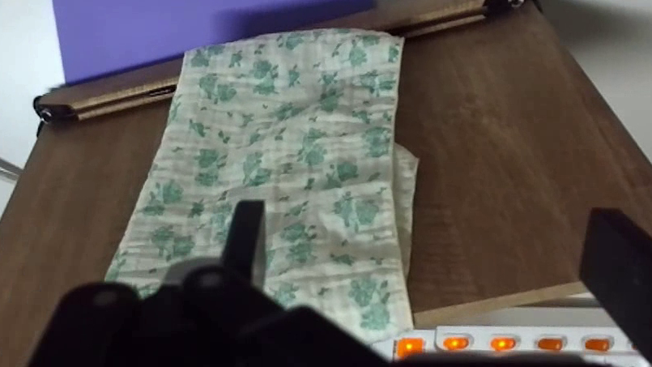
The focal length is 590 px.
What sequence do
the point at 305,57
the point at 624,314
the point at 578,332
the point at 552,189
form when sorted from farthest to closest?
the point at 578,332, the point at 305,57, the point at 552,189, the point at 624,314

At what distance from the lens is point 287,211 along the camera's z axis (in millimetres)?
331

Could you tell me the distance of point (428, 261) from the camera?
0.297 m

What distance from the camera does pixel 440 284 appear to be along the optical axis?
0.286 metres

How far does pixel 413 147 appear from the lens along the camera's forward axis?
1.175ft

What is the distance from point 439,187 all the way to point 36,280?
242 mm

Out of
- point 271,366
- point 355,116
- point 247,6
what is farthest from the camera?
point 247,6

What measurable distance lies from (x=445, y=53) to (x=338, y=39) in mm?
78

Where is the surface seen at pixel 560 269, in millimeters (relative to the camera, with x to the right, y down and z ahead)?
(108, 39, 278)

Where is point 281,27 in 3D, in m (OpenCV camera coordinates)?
(-0.036, -0.127, 0.479)

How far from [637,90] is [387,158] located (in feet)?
0.945

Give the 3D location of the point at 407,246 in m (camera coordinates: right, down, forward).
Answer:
(0.041, 0.031, 0.298)

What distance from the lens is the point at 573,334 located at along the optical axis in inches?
21.08

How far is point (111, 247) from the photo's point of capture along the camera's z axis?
0.357 metres

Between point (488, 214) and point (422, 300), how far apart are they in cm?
6.2

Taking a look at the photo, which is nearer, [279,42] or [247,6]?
[279,42]

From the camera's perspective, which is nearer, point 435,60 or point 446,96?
point 446,96

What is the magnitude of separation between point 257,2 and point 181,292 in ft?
1.300

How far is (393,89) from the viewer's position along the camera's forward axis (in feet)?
1.229

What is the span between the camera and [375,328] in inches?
10.92

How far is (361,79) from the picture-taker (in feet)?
1.276
